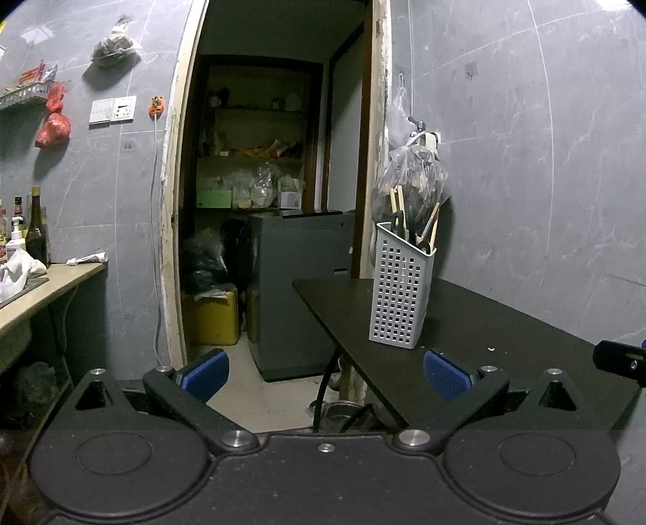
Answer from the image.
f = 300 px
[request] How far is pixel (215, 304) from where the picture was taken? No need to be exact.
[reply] 170 cm
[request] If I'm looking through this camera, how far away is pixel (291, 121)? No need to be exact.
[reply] 201 cm
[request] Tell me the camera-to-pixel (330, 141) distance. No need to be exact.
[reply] 193 cm
